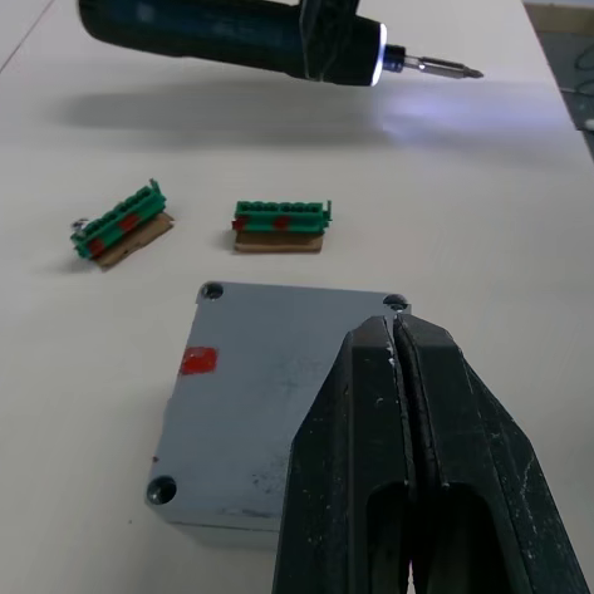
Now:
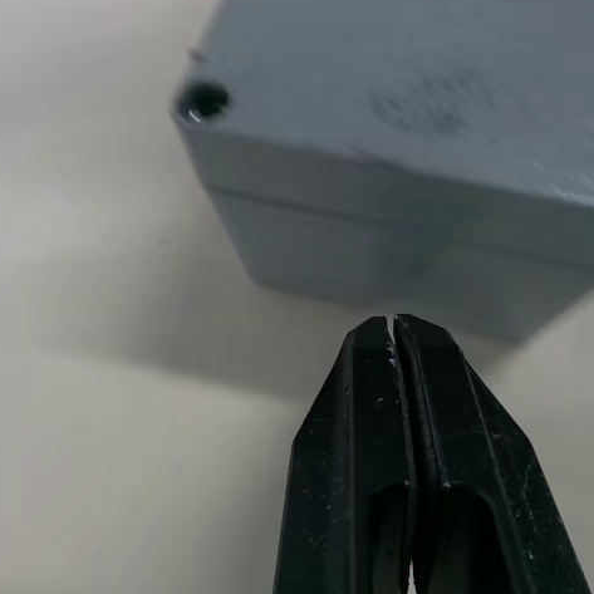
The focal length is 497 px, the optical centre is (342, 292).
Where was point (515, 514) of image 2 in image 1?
on the gripper
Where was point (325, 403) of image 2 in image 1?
on the gripper
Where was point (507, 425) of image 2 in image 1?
on the gripper
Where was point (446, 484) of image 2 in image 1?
on the gripper
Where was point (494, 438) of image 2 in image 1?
on the gripper
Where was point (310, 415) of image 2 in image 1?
on the gripper
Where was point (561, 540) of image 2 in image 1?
on the gripper
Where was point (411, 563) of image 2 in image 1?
on the gripper
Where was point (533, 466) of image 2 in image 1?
on the gripper
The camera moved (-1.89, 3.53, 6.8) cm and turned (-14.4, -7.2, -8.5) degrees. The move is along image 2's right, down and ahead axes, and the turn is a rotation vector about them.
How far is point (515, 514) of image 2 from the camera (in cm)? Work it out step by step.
In image 1: it moves with the camera, so can't triangulate
Depth ≈ 5.5 cm
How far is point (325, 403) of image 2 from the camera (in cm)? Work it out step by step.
In image 1: it moves with the camera, so can't triangulate
Depth ≈ 6.8 cm
